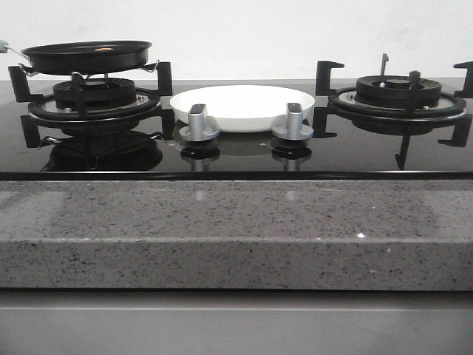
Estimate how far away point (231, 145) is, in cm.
40.1
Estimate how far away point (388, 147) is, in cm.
83.7
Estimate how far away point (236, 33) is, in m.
0.753
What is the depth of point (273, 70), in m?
0.778
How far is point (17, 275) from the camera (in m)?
0.245
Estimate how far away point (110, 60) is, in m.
0.444
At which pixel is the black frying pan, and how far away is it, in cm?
(73, 57), 42.9 cm
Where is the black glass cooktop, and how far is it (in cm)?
(224, 130), 39.7 cm
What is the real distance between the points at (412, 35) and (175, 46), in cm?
49.1
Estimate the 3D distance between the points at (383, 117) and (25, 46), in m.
0.743
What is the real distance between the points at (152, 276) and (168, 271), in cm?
1.3
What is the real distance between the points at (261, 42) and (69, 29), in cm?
40.3
